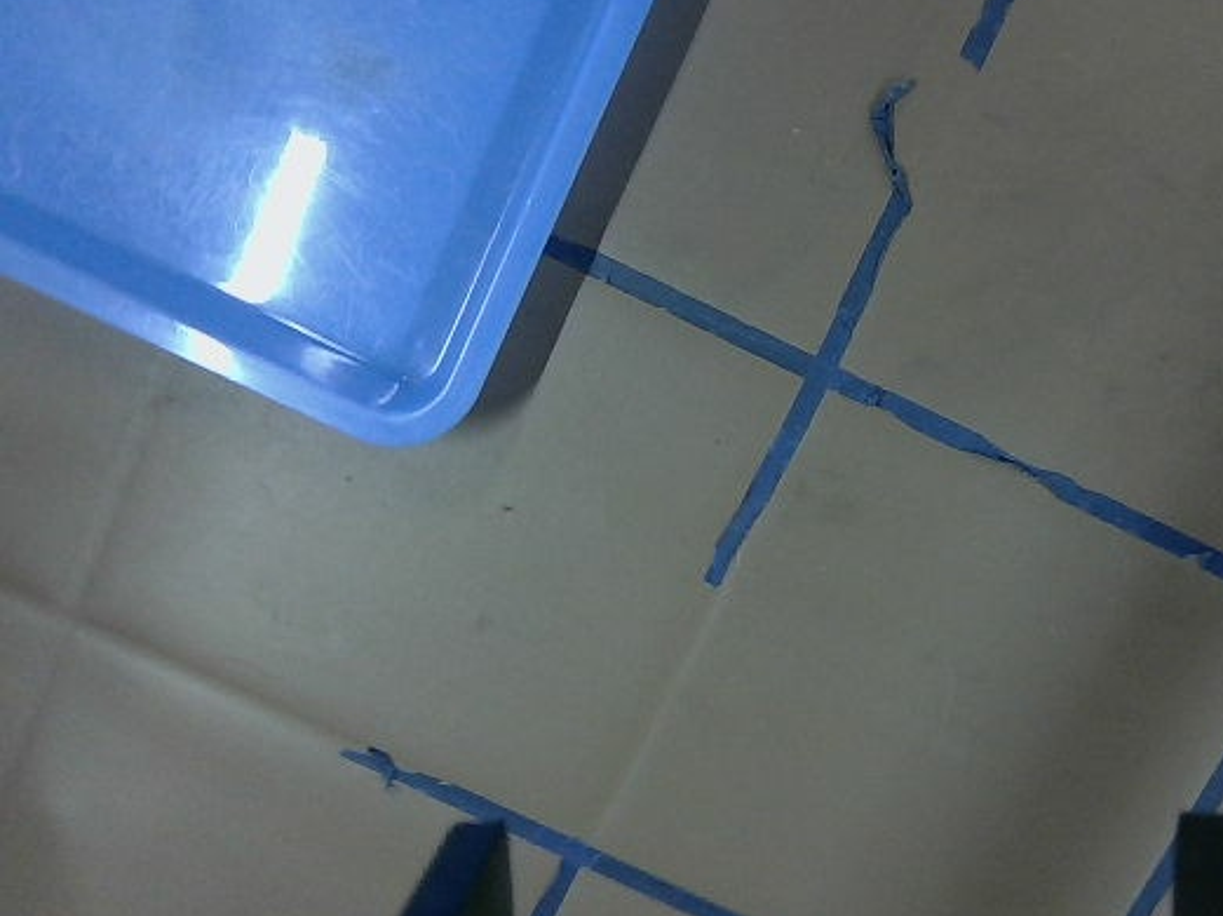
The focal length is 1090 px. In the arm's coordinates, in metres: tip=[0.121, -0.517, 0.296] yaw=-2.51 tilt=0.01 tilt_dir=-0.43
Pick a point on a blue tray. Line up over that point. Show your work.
Blue tray: at (299, 116)
Spot straight below the gripper: (790, 514)
Error right in the image: about -0.193 m
Error up in the image: about 0.168 m
Image right, in the arm's axes = (cos(yaw), sin(yaw)) = (cos(-2.51), sin(-2.51)) = (-0.807, -0.590)
Image up, in the arm's axes = (-sin(yaw), cos(yaw)) = (0.590, -0.807)
Move = error right * image right + error up * image up = -0.193 * (-0.807, -0.590) + 0.168 * (0.590, -0.807) = (0.255, -0.022) m
Goal = tip + move = (0.121, -0.517) + (0.255, -0.022) = (0.376, -0.539) m
Distance to move = sqrt(0.255^2 + (-0.022)^2) = 0.256 m
Lined up to begin with (within 0.02 m)? 0.256 >= 0.02, so no
